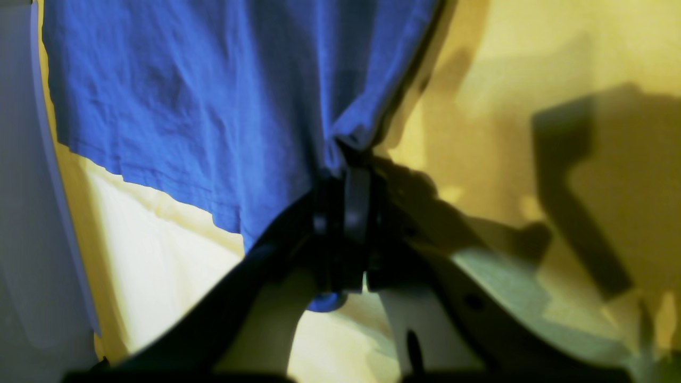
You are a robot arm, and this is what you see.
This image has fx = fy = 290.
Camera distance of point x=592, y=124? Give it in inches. Roughly 2.9 in.
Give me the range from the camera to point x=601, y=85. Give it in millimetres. Roughly 70 mm.
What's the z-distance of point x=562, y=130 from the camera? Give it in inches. Roughly 3.0 in.
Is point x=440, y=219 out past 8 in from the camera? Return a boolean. False
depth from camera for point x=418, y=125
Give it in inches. Roughly 3.8 in.
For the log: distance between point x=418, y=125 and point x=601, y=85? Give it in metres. Roughly 0.047 m.
